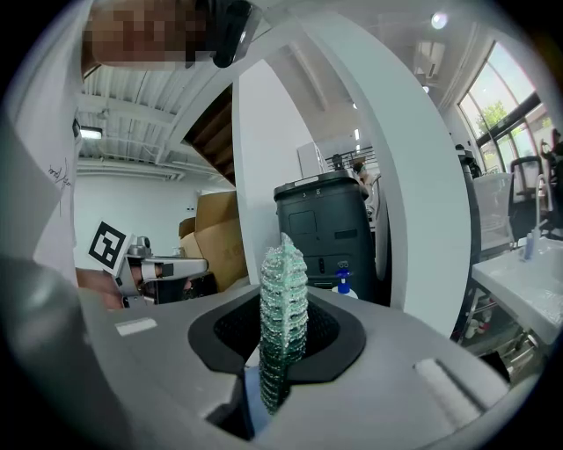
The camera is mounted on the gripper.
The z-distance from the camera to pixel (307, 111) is 3.97 meters.
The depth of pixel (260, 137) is 1.10 meters.
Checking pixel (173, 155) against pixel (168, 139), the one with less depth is pixel (168, 139).
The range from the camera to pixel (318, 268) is 0.69 meters.
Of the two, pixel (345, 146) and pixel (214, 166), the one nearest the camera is pixel (214, 166).
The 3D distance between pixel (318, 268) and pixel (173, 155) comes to 3.11 meters.
